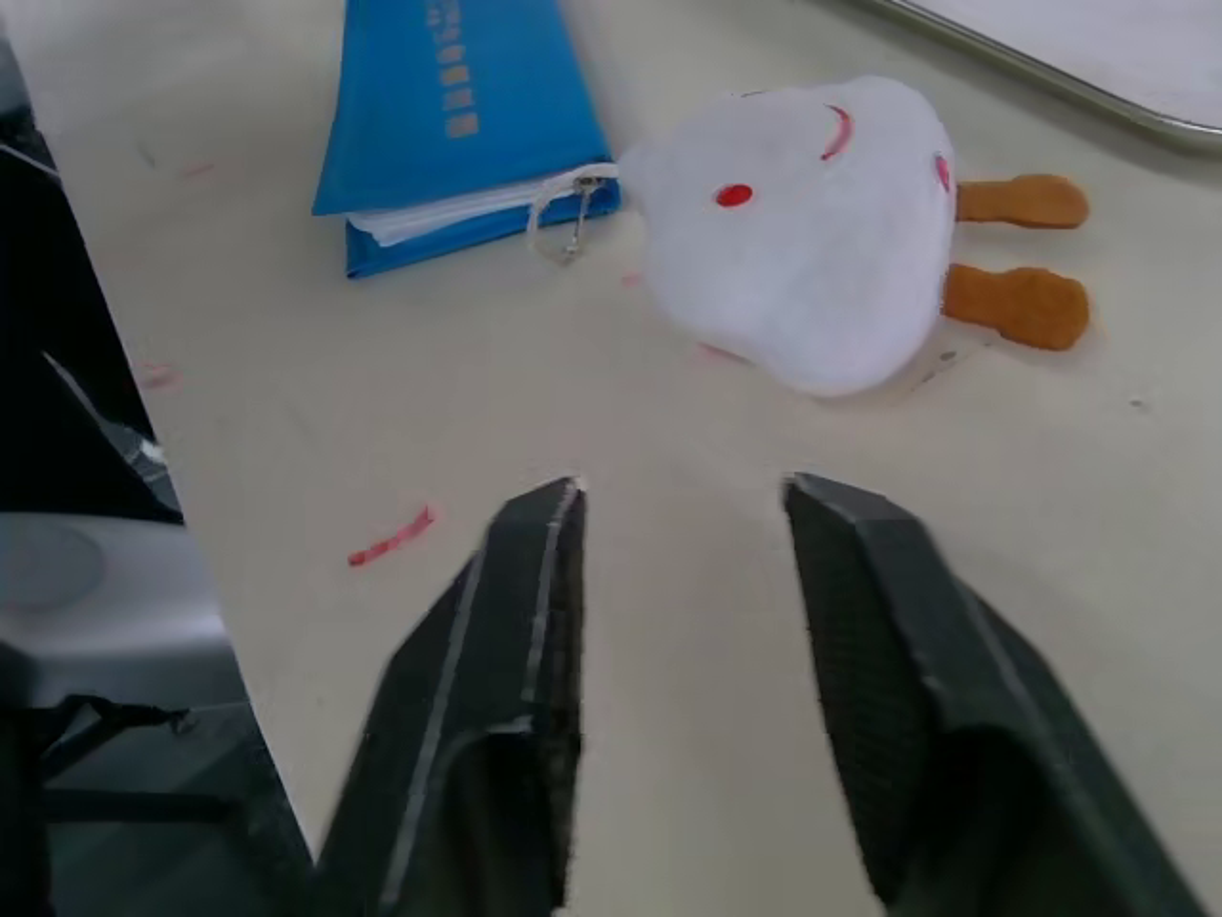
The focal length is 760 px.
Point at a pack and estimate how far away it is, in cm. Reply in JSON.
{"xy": [459, 115], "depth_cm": 24.3}
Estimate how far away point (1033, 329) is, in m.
0.165
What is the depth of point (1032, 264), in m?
0.188
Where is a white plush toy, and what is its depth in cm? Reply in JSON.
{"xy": [814, 228], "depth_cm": 15.7}
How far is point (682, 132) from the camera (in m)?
0.182
